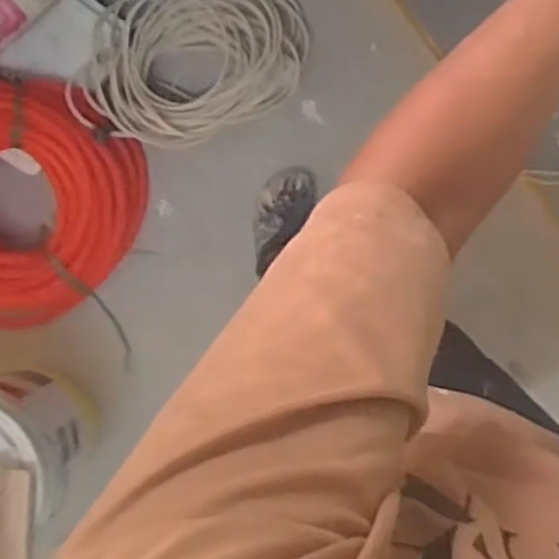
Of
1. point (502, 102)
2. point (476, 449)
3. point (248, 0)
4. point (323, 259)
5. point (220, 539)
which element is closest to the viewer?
point (220, 539)

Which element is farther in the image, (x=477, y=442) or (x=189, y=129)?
(x=189, y=129)

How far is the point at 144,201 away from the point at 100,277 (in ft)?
0.570

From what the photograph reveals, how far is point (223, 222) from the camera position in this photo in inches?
58.44

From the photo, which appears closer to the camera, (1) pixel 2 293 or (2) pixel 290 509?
(2) pixel 290 509

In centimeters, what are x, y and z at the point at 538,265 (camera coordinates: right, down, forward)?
(51.6, -3.1, 149.9)

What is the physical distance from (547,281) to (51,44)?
1062 mm

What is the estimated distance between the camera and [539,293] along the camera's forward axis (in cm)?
151.1

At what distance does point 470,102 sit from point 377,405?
8.46 inches

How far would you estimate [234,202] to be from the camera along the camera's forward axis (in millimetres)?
1473

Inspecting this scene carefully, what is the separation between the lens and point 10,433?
1.199 metres

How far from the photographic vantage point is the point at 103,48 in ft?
4.504

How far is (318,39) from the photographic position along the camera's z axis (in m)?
1.435

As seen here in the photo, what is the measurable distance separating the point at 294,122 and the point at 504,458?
3.423 ft

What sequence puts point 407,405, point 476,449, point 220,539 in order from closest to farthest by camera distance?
point 220,539, point 407,405, point 476,449

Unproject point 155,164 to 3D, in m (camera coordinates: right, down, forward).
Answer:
(-0.243, -0.225, 1.455)

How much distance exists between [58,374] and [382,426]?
1260 mm

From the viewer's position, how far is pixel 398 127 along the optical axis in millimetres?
437

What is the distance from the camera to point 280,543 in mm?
245

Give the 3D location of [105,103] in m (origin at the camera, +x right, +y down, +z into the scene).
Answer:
(-0.327, -0.331, 1.391)

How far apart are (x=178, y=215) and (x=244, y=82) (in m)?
0.291

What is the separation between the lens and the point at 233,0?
1377 mm

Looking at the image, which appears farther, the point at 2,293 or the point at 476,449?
the point at 2,293
